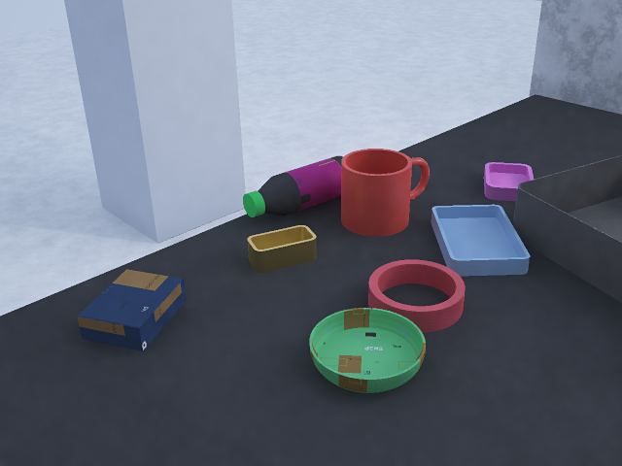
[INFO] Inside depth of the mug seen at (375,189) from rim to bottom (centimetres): 7.5
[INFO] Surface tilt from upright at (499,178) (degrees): 90
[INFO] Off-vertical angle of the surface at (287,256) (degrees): 0
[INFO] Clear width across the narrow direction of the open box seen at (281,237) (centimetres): 3.1
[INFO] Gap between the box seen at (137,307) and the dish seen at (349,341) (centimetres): 14.7
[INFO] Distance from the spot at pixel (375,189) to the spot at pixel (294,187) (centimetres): 10.8
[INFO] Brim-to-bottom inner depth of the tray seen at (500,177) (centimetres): 1.3
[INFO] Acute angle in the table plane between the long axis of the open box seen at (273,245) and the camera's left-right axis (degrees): 23
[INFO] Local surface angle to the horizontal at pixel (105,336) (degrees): 90
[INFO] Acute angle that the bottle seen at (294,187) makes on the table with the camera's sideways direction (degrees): 37
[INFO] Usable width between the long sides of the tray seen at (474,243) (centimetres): 7.6
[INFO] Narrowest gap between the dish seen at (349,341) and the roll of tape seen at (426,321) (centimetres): 0.6
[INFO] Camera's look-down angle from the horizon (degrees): 29
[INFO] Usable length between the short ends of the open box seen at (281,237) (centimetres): 6.5
